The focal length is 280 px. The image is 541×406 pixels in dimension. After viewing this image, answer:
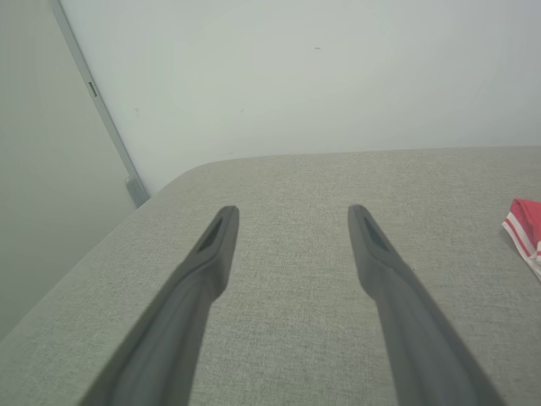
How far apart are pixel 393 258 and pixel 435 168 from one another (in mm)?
352

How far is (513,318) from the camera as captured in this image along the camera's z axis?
0.18m

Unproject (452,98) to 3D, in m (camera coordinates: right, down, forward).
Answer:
(0.388, -0.224, 0.535)

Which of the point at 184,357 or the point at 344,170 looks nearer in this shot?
the point at 184,357

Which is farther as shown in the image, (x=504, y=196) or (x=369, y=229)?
(x=504, y=196)

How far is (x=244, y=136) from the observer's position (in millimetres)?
743

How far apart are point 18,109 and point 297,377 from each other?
779 millimetres

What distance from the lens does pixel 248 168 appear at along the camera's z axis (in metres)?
0.49

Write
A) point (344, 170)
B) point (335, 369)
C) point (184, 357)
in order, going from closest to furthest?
1. point (184, 357)
2. point (335, 369)
3. point (344, 170)

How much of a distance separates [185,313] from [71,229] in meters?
0.85

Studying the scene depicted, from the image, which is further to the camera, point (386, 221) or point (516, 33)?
point (516, 33)

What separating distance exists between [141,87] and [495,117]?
857 millimetres

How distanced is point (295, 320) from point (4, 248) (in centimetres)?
71.3

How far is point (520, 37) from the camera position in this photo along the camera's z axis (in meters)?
0.44

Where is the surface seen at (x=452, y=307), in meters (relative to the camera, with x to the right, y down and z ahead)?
(0.138, 0.080, 0.195)

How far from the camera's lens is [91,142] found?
2.603 ft

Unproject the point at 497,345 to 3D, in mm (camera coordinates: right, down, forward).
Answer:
(153, 97, 167)

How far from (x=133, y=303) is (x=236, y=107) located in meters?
0.54

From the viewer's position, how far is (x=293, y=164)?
470 mm

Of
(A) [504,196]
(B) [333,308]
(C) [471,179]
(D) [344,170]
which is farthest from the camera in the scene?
(D) [344,170]

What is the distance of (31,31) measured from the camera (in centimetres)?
62.3

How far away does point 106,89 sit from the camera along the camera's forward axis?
2.588ft

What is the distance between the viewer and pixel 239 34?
60.1cm
